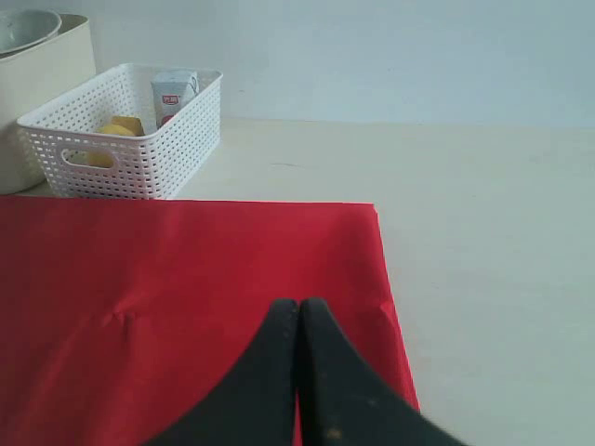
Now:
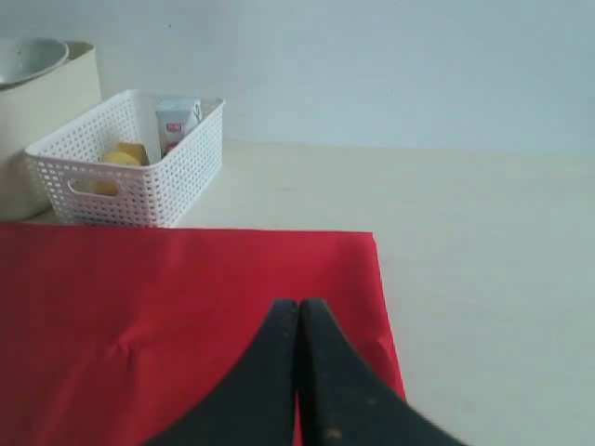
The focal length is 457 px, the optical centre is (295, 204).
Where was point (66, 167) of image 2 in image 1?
[59, 138]
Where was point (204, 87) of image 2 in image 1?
[201, 60]
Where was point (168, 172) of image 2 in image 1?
[164, 143]
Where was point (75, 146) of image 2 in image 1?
[69, 118]
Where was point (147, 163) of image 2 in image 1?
[142, 134]
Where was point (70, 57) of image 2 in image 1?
[62, 28]
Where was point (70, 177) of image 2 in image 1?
[63, 148]
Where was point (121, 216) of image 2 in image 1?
[116, 188]
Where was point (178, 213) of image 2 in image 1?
[176, 186]
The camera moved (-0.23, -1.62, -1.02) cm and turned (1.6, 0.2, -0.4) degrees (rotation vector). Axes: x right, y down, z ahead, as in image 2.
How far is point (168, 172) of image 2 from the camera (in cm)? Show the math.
In image 1: (164, 143)
Lens distortion: small
Without the rotation = (164, 143) rotated by (-1.6, -0.2, 0.4) degrees = (163, 155)
Shift in y = 155 - 172 = -17 px
Pixels from centre = 155 - 204 = -49 px
Depth = (focal length * move down - pixels from centre * move ahead) / shift = (457 * (-1.62) - (-49) * (-1.02)) / (-17) = (-740.34 - 49.98) / (-17) = -790.32 / (-17) = 46.5 cm
